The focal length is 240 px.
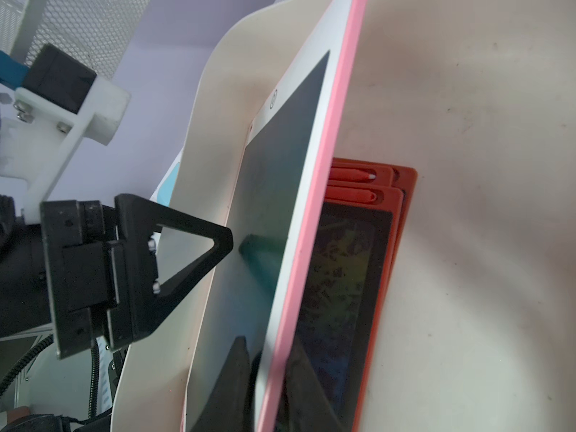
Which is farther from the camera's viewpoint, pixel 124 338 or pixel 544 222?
pixel 544 222

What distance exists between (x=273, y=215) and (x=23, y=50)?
0.169m

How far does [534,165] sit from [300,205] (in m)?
0.147

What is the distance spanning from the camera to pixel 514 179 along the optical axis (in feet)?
0.497

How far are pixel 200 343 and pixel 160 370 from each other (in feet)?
0.146

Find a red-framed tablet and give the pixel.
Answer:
(351, 280)

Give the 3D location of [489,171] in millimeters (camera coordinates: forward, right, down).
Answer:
(157, 118, -25)

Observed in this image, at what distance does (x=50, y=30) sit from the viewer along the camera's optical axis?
0.128 m

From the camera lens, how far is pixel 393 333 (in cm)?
16.9

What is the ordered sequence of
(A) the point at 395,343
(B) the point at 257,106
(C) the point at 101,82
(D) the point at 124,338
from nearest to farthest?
(D) the point at 124,338 → (C) the point at 101,82 → (A) the point at 395,343 → (B) the point at 257,106

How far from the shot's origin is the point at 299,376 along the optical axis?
0.069 metres

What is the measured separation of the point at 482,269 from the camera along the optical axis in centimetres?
15.3

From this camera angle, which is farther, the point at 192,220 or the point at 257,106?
the point at 257,106

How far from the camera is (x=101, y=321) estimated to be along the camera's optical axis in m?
0.105

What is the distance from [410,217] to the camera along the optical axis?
0.570ft

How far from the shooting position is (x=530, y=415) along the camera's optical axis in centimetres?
13.6

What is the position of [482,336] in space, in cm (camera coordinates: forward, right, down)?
(14.9, 10.7, 6.2)

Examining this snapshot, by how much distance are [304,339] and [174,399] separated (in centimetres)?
16.5
